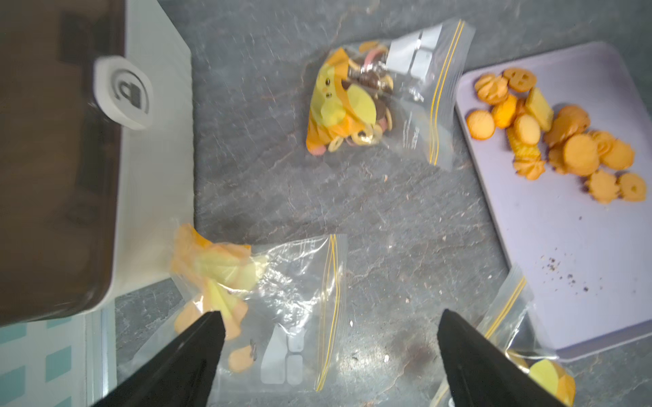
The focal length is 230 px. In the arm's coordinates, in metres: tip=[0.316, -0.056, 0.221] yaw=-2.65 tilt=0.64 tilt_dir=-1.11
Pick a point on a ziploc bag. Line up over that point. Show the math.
Ziploc bag: pixel (385, 83)
Going straight down, the gripper lands at: (324, 266)
Error right in the image: about 0.073 m
Error up in the image: about 0.208 m
Image right, in the arm's axes = (cos(yaw), sin(yaw)) = (cos(-2.65), sin(-2.65)) = (-0.882, -0.472)
Image up, in the arm's axes = (-sin(yaw), cos(yaw)) = (0.472, -0.882)
Move = error right * image right + error up * image up = 0.073 * (-0.882, -0.472) + 0.208 * (0.472, -0.882) = (0.034, -0.218) m
Target = tip + move = (0.316, -0.056) + (0.034, -0.218) = (0.350, -0.274) m
Distance to move = sqrt(0.034^2 + (-0.218)^2) = 0.221 m
Lined up before the move (within 0.02 m)? 0.221 >= 0.02, so no
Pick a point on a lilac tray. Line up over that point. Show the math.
Lilac tray: pixel (578, 245)
Going straight down, the gripper lands at: (324, 266)
Error right in the image: about 0.348 m
Error up in the image: about 0.025 m
Image right, in the arm's axes = (cos(yaw), sin(yaw)) = (cos(-2.65), sin(-2.65)) = (-0.882, -0.472)
Image up, in the arm's axes = (-sin(yaw), cos(yaw)) = (0.472, -0.882)
Move = error right * image right + error up * image up = 0.348 * (-0.882, -0.472) + 0.025 * (0.472, -0.882) = (-0.295, -0.186) m
Target = tip + move = (0.316, -0.056) + (-0.295, -0.186) = (0.021, -0.242) m
Distance to move = sqrt((-0.295)^2 + (-0.186)^2) = 0.349 m
Lined up before the move (within 0.02 m)? 0.349 >= 0.02, so no
